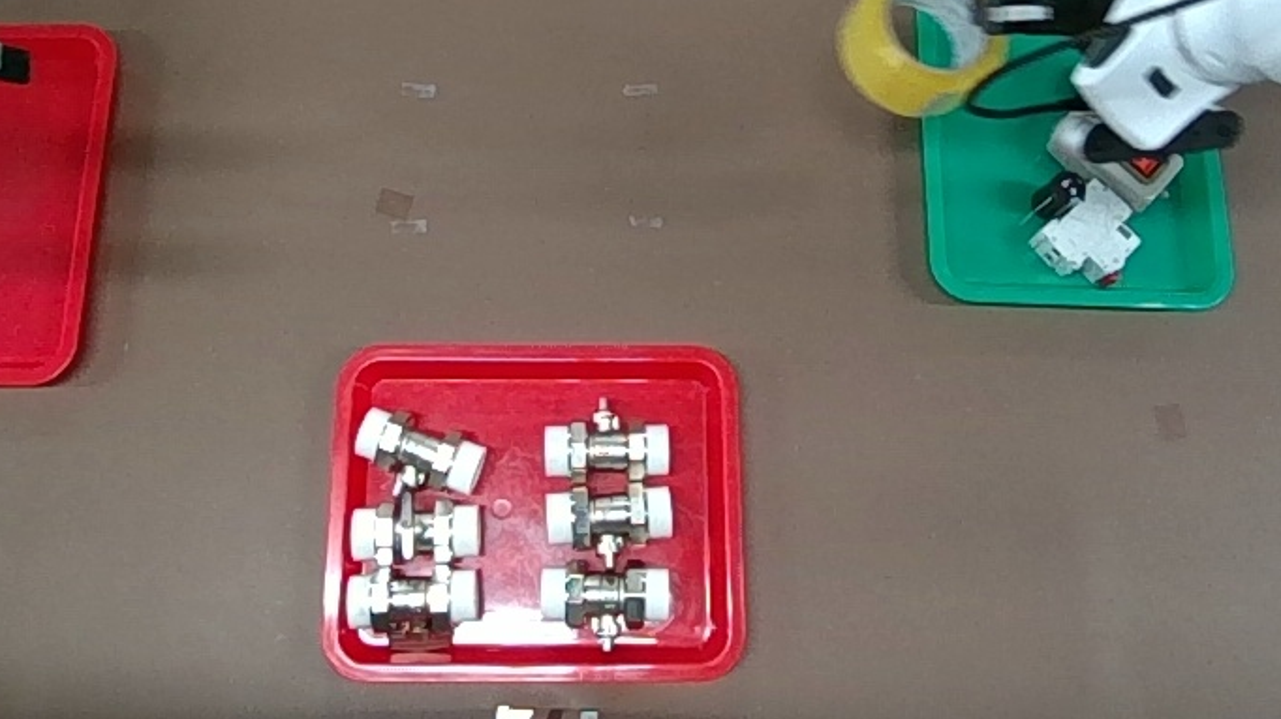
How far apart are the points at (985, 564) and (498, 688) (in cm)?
40.9
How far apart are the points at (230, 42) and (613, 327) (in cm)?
45.5
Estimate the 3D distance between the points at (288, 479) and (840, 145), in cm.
57.2
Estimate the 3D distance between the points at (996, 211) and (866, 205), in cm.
11.7
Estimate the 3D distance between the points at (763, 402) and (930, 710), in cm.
27.2
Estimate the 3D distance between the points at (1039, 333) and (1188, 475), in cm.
16.4
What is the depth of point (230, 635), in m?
0.99
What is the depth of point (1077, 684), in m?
0.98
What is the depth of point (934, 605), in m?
1.00
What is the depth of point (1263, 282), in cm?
108.5
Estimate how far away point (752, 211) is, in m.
1.11
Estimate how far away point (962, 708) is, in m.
0.97
